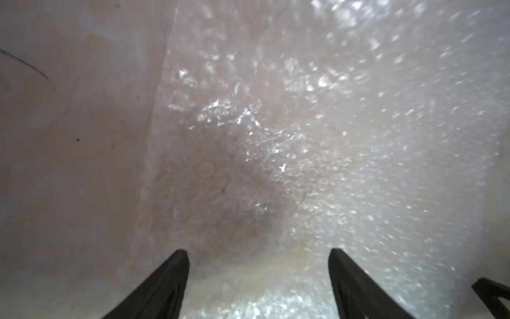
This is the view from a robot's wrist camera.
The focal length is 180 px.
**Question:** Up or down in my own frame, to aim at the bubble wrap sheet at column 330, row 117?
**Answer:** up

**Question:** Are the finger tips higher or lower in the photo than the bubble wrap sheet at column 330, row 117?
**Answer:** lower

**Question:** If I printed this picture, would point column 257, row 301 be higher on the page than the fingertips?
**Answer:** no

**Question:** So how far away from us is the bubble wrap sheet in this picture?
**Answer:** about 135 millimetres

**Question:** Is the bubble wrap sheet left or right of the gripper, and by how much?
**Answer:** right: 55 millimetres

